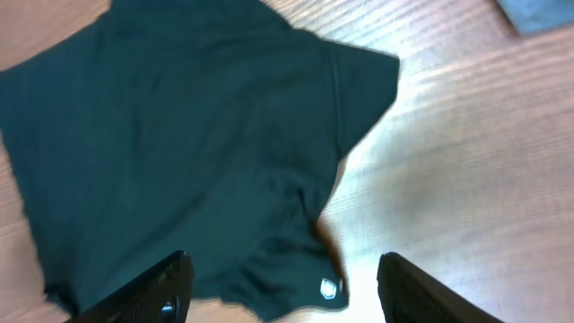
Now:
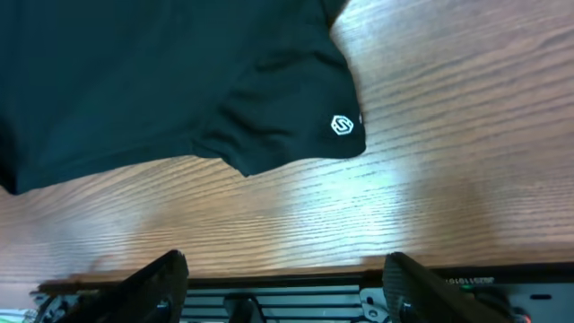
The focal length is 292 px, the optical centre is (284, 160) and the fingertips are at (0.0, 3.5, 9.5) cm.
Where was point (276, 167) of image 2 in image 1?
[284, 314]
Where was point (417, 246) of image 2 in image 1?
out of view
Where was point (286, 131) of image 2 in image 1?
[289, 288]
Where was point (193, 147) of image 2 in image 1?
[221, 296]
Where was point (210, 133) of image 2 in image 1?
[233, 286]
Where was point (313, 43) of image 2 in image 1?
[303, 241]
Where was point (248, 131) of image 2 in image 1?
[261, 289]
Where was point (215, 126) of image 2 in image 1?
[237, 281]
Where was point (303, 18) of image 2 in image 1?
[294, 223]
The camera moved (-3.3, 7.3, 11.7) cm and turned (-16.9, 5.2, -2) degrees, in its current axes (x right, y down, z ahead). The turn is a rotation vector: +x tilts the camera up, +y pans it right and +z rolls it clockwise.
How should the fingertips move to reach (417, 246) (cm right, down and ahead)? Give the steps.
Same point in image 1: out of view, so can't triangulate
Estimated depth ~ 29.4 cm
Right of the camera = (x - centre x) * depth / focal length = (417 - 284) * 29.4 / 292 = 13.4 cm
Down from the camera = (y - centre y) * depth / focal length = (246 - 160) * 29.4 / 292 = 8.7 cm
From the fingertips = (right, down, depth) - fingertips = (13.4, 8.7, 29.4) - (0.0, 3.5, 9.5) = (13.4, 5.2, 19.9) cm
If I closed now, would that point be between the fingertips? no
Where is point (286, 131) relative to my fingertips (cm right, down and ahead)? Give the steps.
Same point in image 1: (289, 288)
Lens distortion: small
Corrected for the turn = (289, 288) rotated by (16.9, -5.2, 2) degrees = (260, 195)
Parallax in y = 195 - 131 = 64 px
Pixels from centre = 195 - 160 = 35 px
Depth = (focal length * move down - pixels from centre * move ahead) / parallax = (292 * 7.3 - 35 * 11.7) / 64 = (2131.6 - 409.5) / 64 = 1722.1 / 64 = 26.9 cm
Right of the camera = (x - centre x) * depth / focal length = (286 - 284) * 26.9 / 292 = 0.2 cm
Down from the camera = (y - centre y) * depth / focal length = (131 - 160) * 26.9 / 292 = -2.7 cm
From the fingertips = (right, down, depth) - fingertips = (0.2, -2.7, 26.9) - (0.0, 3.5, 9.5) = (0.2, -6.2, 17.4) cm
If I closed now, would that point be between the fingertips? no
